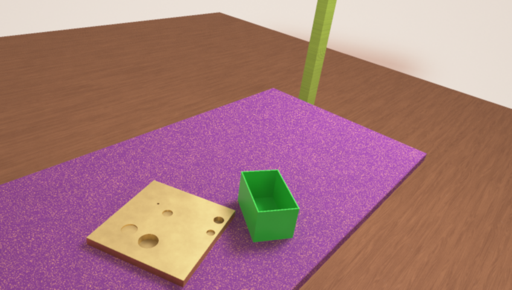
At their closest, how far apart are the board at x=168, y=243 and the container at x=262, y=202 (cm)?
about 2.0 cm
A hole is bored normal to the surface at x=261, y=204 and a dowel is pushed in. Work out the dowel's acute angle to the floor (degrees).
about 90 degrees
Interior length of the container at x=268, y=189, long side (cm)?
about 13.6 cm
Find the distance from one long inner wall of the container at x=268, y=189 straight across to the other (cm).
about 8.4 cm
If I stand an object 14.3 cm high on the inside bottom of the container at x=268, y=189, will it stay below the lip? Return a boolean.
false
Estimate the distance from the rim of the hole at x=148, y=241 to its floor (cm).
about 1.5 cm
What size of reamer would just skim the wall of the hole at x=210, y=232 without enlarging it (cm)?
about 1.8 cm
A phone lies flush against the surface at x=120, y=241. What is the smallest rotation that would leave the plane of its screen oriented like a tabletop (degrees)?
about 0 degrees
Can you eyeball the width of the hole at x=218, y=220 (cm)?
about 2.3 cm
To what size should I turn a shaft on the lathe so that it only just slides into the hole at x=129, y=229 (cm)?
about 3.2 cm
